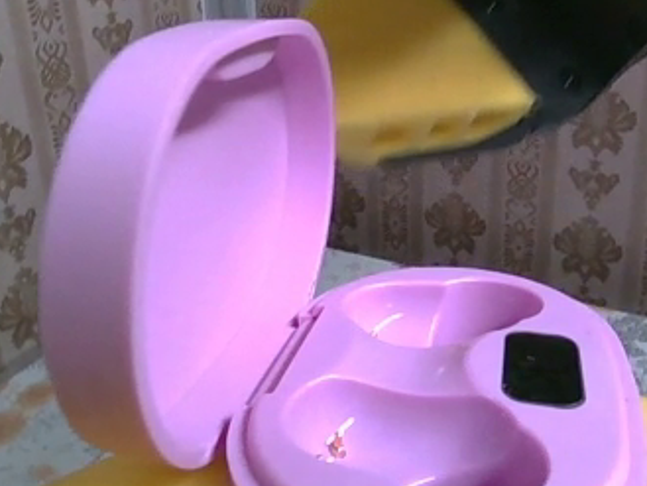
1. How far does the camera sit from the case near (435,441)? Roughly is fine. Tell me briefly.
Maybe 8 centimeters.
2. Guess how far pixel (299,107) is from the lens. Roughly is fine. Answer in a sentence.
It's 10 centimeters away.
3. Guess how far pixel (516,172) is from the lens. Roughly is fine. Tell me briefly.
Close to 74 centimeters.
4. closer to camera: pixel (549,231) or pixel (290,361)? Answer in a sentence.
I'd say pixel (290,361).
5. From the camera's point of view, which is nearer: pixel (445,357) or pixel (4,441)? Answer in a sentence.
The closer one is pixel (445,357).
